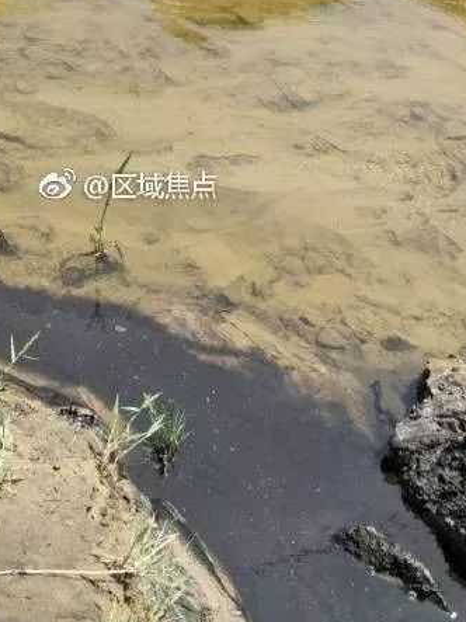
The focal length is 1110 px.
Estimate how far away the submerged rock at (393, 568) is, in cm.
277.7
